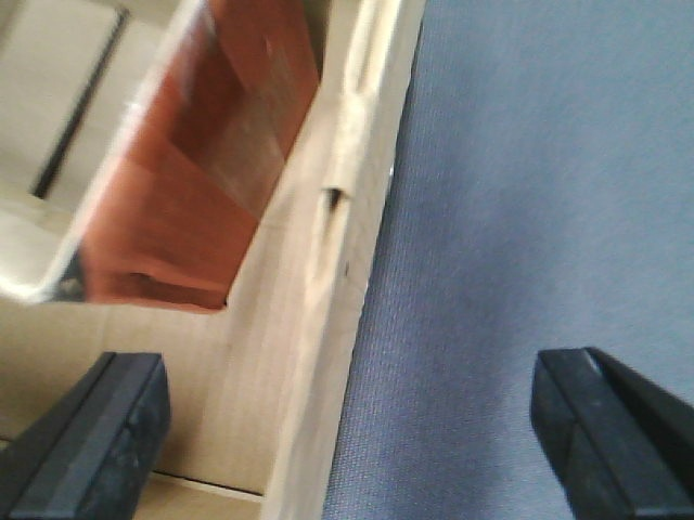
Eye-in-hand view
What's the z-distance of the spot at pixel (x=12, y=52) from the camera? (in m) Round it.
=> 0.37 m
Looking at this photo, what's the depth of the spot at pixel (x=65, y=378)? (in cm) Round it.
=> 32 cm
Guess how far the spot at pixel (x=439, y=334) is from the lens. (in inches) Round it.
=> 12 in
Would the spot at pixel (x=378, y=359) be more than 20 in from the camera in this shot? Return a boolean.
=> False
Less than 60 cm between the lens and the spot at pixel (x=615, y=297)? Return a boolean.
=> True
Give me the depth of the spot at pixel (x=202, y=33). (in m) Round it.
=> 0.19 m
